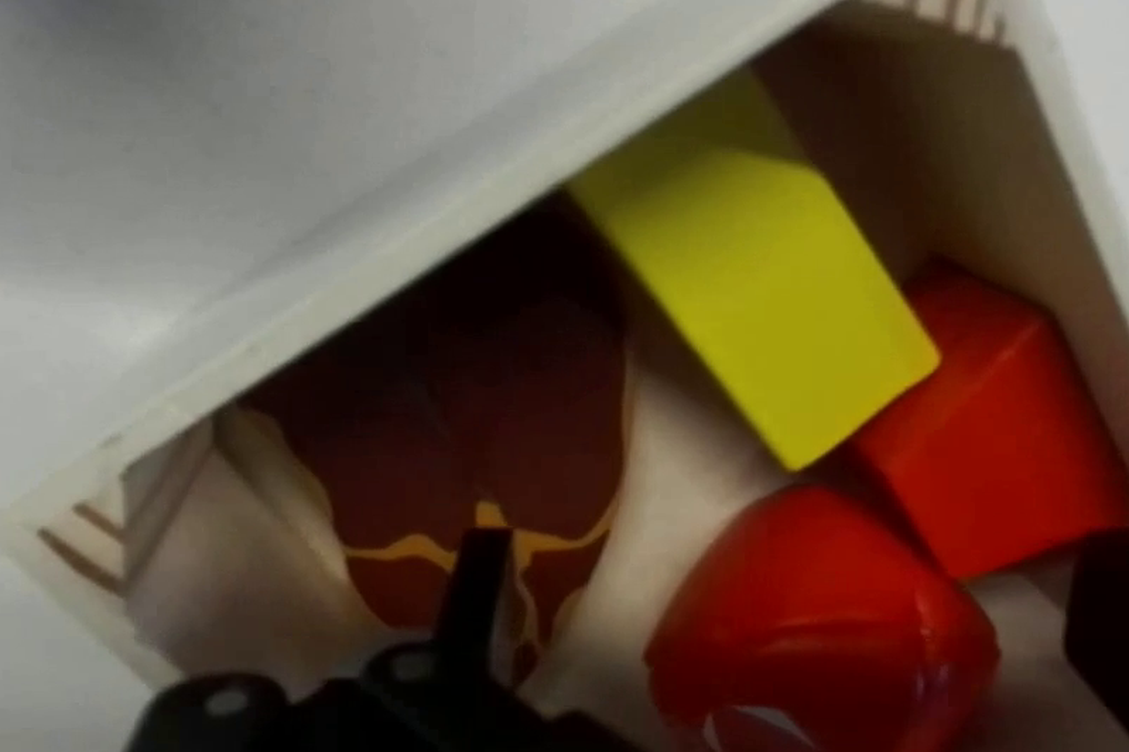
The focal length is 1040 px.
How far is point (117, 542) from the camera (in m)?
0.122
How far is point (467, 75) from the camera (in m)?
0.165
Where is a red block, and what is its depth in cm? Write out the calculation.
Location: (1003, 431)
Edges: (907, 519), (1070, 351)
Size in the image = sqrt((1070 - 907)**2 + (519 - 351)**2) = 234 px
Physical size ~ 3.4 cm
Distance = focal length * physical size / size in the image = 1040 * 3.4 / 234 = 15.1 cm
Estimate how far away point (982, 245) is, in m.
0.159
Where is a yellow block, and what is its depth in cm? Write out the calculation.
Location: (756, 279)
Edges: (679, 331), (845, 209)
Size in the image = sqrt((845 - 679)**2 + (331 - 209)**2) = 206 px
Physical size ~ 2.9 cm
Distance = focal length * physical size / size in the image = 1040 * 2.9 / 206 = 14.6 cm
